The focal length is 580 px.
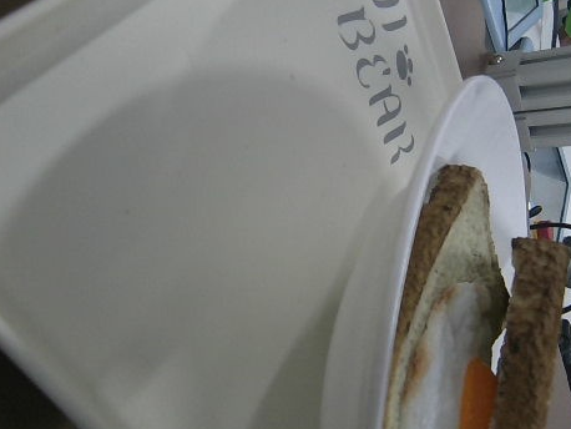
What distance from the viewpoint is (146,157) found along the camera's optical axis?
164 mm

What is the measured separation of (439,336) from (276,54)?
4.49 inches

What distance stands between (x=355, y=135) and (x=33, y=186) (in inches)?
5.95

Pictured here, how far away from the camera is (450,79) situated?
0.325m

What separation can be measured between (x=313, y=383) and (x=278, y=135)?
0.097 meters

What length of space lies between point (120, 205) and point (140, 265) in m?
0.018

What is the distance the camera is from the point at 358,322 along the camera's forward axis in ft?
0.521

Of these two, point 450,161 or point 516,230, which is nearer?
point 450,161

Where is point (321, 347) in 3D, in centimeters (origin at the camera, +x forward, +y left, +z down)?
(23.2, -1.4, 5.3)

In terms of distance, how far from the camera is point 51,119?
0.142 m

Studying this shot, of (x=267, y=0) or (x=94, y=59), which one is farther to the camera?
(x=267, y=0)

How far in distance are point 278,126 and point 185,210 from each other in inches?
2.18

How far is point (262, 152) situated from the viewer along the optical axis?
204mm

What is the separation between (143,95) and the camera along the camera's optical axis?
0.539 ft

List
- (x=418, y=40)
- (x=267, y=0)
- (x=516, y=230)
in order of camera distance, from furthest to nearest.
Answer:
1. (x=418, y=40)
2. (x=516, y=230)
3. (x=267, y=0)

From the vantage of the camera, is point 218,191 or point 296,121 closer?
point 218,191

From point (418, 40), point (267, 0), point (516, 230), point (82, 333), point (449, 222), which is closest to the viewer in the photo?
point (82, 333)

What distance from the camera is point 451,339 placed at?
175mm

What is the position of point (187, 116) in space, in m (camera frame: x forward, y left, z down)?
(0.177, 0.030, -0.030)

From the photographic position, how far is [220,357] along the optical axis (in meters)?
0.187

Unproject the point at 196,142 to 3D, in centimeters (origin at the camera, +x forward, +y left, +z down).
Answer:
(18.0, 2.7, -2.2)

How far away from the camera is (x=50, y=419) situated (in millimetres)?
143

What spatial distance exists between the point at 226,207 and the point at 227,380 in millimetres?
56
